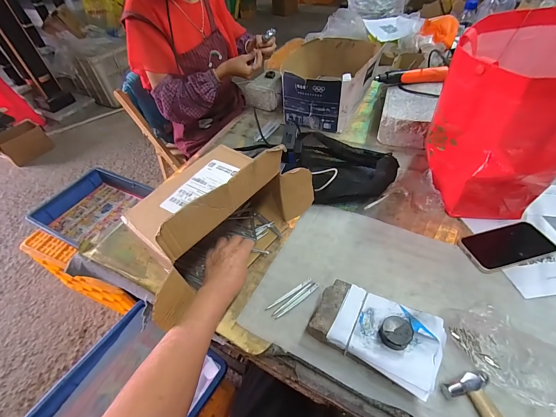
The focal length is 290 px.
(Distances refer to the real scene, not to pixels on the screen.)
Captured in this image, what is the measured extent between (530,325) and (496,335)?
0.183ft

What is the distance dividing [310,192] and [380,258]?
0.567 feet

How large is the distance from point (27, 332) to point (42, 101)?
142.6cm

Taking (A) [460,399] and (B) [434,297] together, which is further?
(B) [434,297]

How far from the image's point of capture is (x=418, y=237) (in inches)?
20.95

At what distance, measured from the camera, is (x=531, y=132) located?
0.408m

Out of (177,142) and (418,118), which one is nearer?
(418,118)

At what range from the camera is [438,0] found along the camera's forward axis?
188.7 cm

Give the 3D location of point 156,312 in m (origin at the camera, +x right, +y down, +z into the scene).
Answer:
(-0.153, 0.131, 0.359)

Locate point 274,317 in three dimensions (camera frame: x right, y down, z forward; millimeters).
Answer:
(-6, 174, 459)

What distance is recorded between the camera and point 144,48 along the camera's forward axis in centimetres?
81.2

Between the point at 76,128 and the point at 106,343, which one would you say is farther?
the point at 76,128

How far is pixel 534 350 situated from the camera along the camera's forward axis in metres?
0.392

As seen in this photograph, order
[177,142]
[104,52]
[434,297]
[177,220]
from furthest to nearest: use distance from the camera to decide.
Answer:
[104,52] → [177,142] → [434,297] → [177,220]

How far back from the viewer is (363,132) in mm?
774

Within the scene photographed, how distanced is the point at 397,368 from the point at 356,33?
99.7cm

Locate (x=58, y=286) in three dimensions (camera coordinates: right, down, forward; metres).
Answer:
(-0.855, 0.303, 1.116)

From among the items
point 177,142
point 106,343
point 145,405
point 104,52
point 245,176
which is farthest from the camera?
point 104,52

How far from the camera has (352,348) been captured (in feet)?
1.260

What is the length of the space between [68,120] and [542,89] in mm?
2249

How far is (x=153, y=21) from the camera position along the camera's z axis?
767 mm

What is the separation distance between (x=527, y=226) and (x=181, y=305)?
2.022 feet

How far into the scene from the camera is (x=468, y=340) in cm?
41.2
